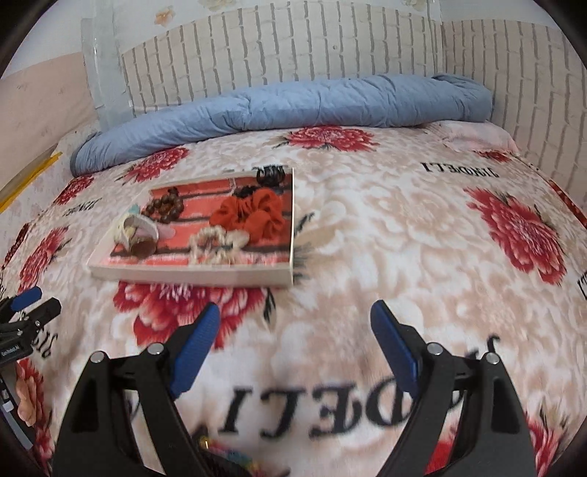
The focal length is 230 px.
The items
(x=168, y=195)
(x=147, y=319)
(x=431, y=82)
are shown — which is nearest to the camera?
(x=147, y=319)

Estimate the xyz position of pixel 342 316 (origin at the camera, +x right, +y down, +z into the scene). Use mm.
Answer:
(48, 76, 217)

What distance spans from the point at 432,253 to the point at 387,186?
173 millimetres

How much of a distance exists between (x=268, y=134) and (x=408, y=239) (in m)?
0.589

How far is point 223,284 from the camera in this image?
0.250 metres

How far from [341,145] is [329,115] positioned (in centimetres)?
21.7

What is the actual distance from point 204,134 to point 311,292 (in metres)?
0.738

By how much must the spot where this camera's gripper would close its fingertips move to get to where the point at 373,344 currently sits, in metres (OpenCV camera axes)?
(0.073, 0.060, 0.057)

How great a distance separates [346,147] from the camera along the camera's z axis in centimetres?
53.9

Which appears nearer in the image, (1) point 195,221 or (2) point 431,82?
(1) point 195,221

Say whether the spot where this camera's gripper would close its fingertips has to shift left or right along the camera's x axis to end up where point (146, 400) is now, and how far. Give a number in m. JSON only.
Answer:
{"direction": "left", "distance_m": 0.045}

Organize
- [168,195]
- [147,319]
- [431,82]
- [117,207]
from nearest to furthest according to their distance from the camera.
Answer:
[147,319] → [168,195] → [117,207] → [431,82]

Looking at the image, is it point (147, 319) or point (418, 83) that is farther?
point (418, 83)

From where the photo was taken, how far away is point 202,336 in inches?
3.53

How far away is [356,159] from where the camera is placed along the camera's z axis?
0.474m

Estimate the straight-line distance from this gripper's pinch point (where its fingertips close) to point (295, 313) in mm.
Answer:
105

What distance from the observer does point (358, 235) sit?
0.294 m

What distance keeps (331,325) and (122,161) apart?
102.9 cm

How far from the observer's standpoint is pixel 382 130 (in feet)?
2.191

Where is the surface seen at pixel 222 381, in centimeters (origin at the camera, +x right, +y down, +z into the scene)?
(-6.6, 13.0, 17.2)

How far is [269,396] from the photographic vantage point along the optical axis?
16.1 cm

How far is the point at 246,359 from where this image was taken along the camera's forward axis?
0.190 m

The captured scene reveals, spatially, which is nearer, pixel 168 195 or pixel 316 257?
pixel 316 257

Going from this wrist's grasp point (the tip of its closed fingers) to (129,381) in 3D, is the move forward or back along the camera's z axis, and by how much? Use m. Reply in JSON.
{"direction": "back", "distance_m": 0.074}

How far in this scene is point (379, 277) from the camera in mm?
244

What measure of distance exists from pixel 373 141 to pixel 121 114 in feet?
4.679

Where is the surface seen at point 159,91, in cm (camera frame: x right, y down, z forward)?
(-76.3, -84.2, 89.6)
